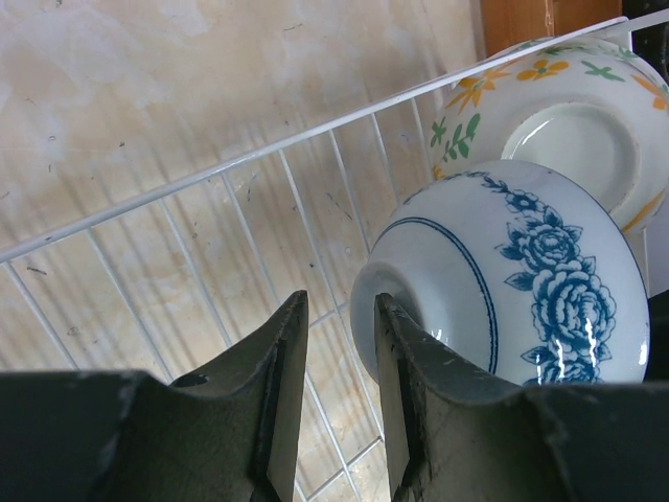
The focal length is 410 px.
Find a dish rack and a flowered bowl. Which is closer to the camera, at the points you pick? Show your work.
Dish rack: pixel (353, 476), depth ≈ 28.3 cm
Flowered bowl: pixel (503, 258), depth ≈ 12.2 cm
Compare the depths: 12.2 < 28.3
Closer: flowered bowl
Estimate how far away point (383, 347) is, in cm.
10.7
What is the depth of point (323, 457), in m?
0.266
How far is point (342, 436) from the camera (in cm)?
27.3
